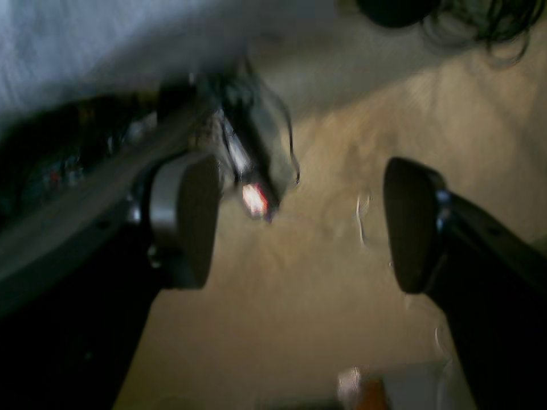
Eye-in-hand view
The spot at pixel (x=274, y=228) lies at roughly forty-one inches from the camera.
Of the spot at pixel (x=462, y=173) and the spot at pixel (x=215, y=278), nearest the camera position is the spot at pixel (x=462, y=173).
The distance between the lens and the spot at pixel (x=381, y=78) is thirty-one inches.
Straight-line distance, the spot at pixel (x=262, y=364) to the spot at pixel (x=462, y=173): forty-six inches.
Taking depth into account, the spot at pixel (x=381, y=78) and the spot at pixel (x=215, y=278) are thirty-four inches apart.
The spot at pixel (x=262, y=364) appears at a camera distance of fifty-seven inches.
The direct distance between the spot at pixel (x=485, y=33) and the spot at pixel (x=343, y=19) works out to thirteen inches.
